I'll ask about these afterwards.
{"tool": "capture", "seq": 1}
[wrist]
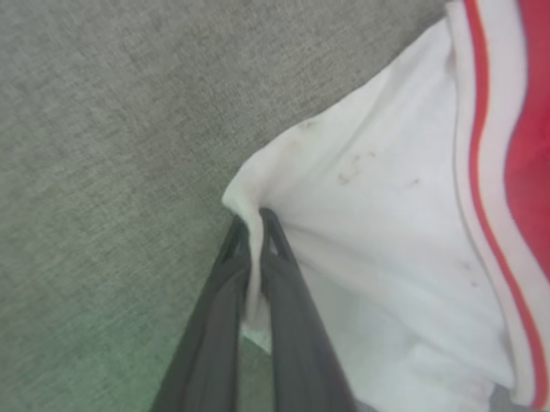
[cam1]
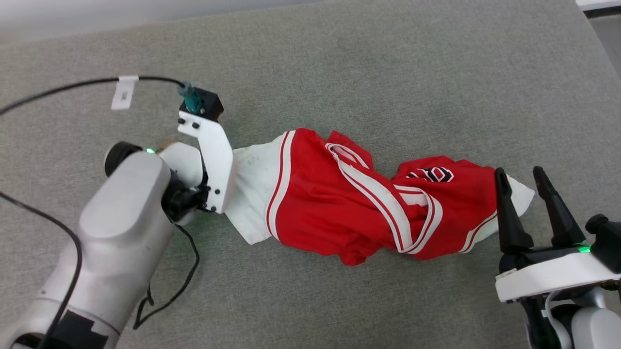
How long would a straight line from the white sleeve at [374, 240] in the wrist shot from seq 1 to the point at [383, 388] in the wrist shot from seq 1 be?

5.8 cm

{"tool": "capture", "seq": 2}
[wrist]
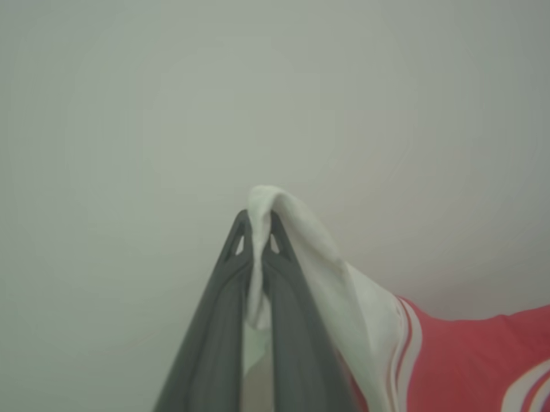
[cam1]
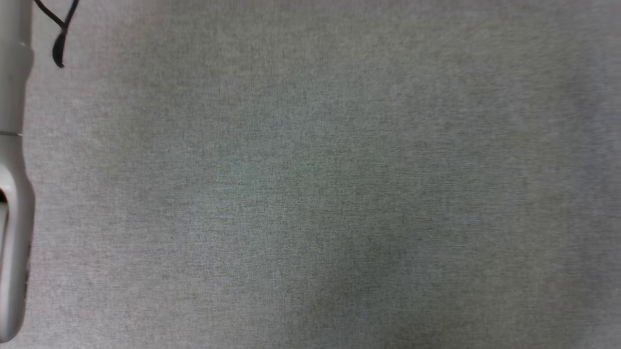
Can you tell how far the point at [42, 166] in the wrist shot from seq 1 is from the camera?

8.1 cm

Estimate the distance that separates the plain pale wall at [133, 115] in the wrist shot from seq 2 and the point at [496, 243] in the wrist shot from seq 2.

42.1 cm

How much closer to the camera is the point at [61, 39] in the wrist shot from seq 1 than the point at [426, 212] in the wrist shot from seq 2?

22.8 cm

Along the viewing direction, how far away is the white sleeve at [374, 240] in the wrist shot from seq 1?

9.6 cm

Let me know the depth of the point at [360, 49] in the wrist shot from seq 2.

28.4 cm

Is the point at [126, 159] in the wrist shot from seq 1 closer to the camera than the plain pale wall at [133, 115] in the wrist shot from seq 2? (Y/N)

Y

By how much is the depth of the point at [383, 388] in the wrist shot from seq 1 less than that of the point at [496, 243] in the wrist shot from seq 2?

21.9 cm

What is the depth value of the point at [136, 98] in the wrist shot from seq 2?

26.2 cm

